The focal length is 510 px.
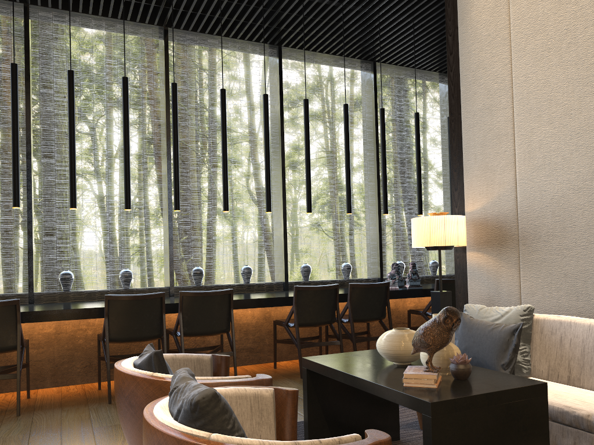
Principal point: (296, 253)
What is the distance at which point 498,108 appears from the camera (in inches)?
137

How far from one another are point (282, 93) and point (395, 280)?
2966mm

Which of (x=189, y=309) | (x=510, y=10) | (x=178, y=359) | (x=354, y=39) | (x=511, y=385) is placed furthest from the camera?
(x=354, y=39)

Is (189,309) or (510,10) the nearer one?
(510,10)

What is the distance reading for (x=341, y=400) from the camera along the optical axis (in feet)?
9.04

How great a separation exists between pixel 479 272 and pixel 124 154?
3.33 metres

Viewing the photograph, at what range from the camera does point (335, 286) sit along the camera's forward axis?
4796 millimetres

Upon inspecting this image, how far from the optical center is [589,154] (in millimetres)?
2894

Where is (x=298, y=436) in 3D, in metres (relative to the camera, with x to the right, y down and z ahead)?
(0.01, 1.08, 3.01)

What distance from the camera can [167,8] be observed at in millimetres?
5883

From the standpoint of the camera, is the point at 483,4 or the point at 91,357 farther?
the point at 91,357

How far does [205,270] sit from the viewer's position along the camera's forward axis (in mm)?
19537

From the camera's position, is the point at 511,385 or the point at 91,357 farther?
the point at 91,357

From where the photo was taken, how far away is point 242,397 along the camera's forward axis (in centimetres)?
185

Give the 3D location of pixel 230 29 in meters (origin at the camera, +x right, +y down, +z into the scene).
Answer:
(-0.84, -2.81, 6.46)

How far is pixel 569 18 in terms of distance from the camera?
9.80 ft

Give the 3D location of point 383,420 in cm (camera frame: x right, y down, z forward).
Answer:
(48, 94, 286)

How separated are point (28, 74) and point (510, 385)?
18.8 ft

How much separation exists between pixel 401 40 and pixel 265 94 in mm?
2468

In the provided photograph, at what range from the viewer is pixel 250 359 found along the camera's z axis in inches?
207

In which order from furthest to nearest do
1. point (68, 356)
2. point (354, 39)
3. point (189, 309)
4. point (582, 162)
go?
1. point (354, 39)
2. point (68, 356)
3. point (189, 309)
4. point (582, 162)

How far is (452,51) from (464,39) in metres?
0.13

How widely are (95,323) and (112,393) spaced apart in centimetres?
74
